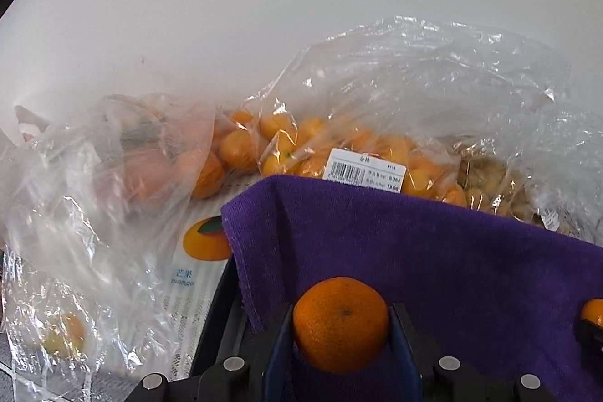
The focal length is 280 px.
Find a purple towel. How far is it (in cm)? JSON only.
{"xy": [436, 269], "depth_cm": 17.7}
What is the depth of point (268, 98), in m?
0.189
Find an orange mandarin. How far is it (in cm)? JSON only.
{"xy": [341, 324], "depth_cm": 9.8}
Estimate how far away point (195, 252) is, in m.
0.170
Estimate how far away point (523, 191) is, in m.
0.198
